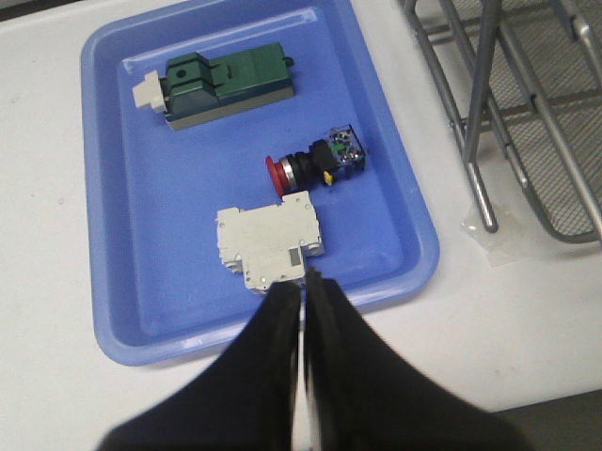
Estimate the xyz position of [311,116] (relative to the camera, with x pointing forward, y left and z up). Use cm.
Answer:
(41.7, -0.9, 8.0)

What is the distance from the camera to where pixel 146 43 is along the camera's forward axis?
1.512 feet

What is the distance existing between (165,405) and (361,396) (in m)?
0.028

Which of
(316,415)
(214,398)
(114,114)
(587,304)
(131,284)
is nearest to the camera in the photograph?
(214,398)

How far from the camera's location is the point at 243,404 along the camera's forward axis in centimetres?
6.6

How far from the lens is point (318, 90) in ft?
1.395

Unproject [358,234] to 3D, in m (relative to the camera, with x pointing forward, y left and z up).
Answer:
(0.371, -0.046, -0.024)

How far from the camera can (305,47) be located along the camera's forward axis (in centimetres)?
44.6

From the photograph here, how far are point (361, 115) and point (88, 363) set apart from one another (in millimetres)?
301

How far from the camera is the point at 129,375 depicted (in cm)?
36.1

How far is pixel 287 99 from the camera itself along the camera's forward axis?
427 millimetres

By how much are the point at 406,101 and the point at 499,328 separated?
0.204 m

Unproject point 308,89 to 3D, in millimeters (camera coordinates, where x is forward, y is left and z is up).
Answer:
(427, -6, 107)

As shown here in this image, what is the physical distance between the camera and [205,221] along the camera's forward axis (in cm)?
39.4

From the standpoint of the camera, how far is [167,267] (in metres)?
0.383

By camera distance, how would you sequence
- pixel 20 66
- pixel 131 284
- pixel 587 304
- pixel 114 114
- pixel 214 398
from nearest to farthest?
1. pixel 214 398
2. pixel 587 304
3. pixel 131 284
4. pixel 114 114
5. pixel 20 66

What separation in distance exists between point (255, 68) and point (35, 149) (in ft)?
0.757

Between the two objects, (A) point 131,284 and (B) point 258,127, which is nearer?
(A) point 131,284

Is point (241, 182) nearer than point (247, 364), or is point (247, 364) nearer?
point (247, 364)

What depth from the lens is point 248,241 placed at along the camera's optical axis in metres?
0.343

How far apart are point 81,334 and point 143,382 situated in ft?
0.225

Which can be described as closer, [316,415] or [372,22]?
[316,415]

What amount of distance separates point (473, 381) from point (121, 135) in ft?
1.187
